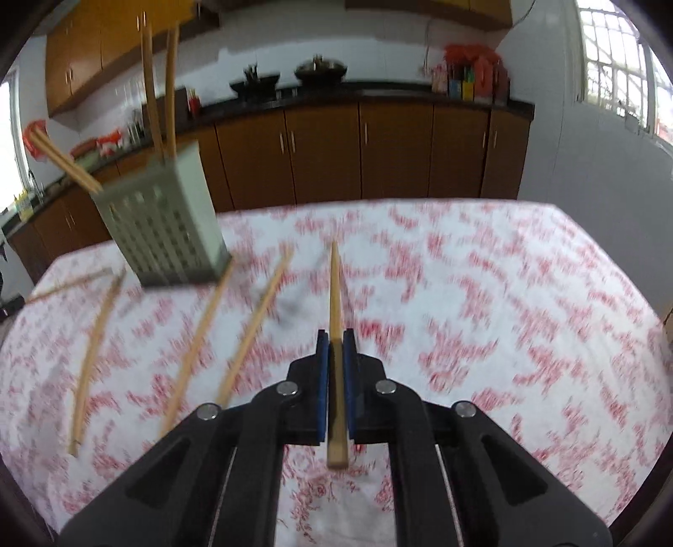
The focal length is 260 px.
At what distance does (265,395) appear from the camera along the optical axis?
7.1 cm

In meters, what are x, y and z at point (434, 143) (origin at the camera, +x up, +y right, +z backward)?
(0.748, 0.567, -1.266)

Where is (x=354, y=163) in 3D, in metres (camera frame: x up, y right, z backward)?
(0.614, 0.107, -1.332)

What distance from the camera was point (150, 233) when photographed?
22.0 cm

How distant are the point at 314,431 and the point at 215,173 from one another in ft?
4.996

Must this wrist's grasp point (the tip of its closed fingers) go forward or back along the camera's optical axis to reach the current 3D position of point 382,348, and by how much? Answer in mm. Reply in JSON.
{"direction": "forward", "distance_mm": 69}

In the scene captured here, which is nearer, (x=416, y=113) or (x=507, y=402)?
(x=507, y=402)

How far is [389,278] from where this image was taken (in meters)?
0.261

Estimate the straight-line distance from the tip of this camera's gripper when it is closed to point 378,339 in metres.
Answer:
0.085

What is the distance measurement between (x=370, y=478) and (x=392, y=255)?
0.747 feet

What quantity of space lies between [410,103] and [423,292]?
51.46 inches

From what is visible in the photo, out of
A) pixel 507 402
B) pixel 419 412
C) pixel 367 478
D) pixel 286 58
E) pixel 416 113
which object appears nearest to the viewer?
pixel 419 412

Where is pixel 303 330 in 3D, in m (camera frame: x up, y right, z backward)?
(-0.047, -0.027, -0.217)

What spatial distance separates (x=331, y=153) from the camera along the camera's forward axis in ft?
4.214

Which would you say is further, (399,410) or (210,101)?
(210,101)

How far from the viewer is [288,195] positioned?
4.684 feet

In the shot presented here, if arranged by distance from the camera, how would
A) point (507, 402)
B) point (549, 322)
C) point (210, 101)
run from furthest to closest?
point (210, 101) > point (549, 322) > point (507, 402)

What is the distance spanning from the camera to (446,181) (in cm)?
142.3

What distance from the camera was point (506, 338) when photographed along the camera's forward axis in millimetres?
189

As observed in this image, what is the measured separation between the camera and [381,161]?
133.7 cm

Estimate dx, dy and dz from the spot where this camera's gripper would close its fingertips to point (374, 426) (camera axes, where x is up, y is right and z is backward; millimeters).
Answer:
(-6, 10, 66)

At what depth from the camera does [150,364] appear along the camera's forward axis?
0.613ft

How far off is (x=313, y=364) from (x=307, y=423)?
0.028 metres

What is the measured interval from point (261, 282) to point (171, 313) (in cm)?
10.8

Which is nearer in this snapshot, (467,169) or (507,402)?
(507,402)

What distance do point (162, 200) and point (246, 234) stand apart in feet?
0.500

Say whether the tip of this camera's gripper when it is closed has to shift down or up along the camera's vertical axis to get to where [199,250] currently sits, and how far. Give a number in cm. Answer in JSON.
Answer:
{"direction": "up", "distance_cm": 6.2}
